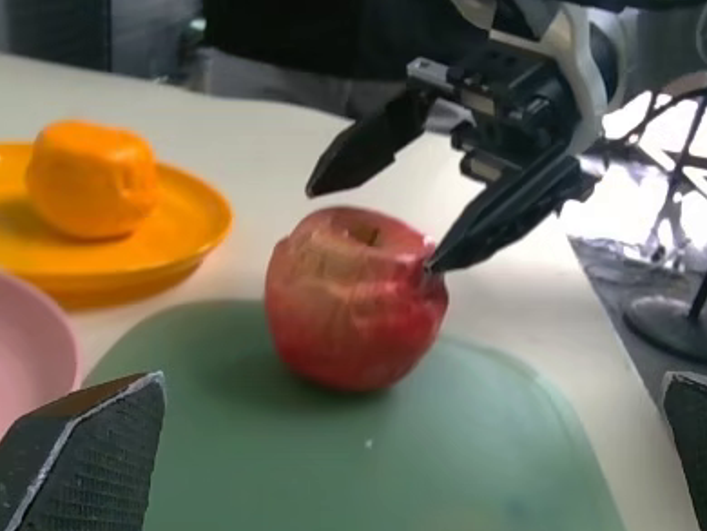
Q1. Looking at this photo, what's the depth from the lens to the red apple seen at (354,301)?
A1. It's about 27.0 centimeters away.

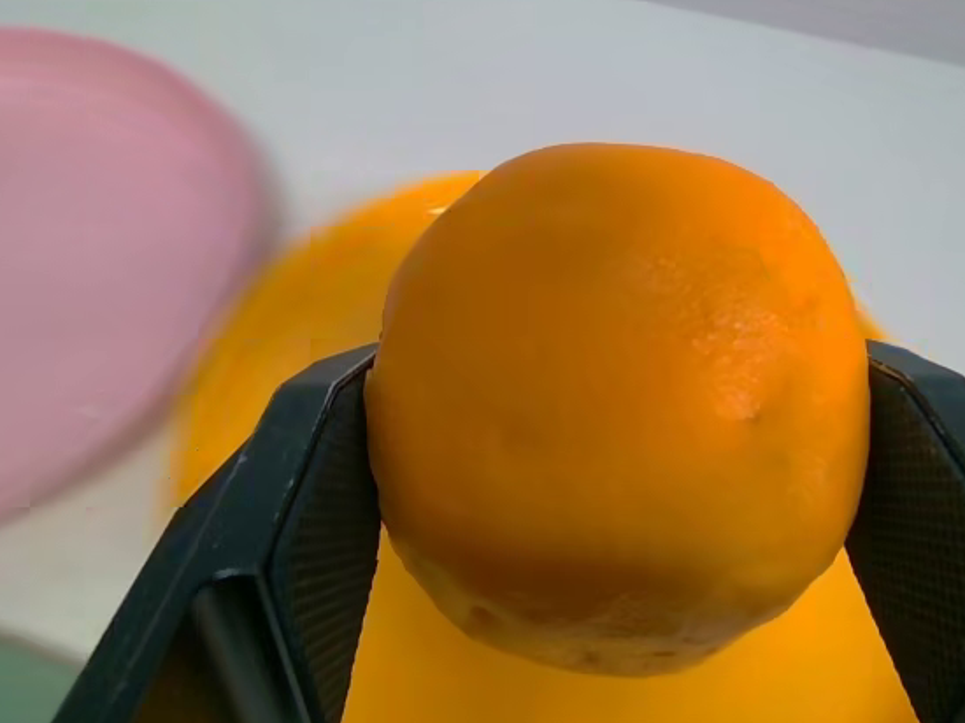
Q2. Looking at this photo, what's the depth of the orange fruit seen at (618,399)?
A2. It's about 6.8 centimeters away.

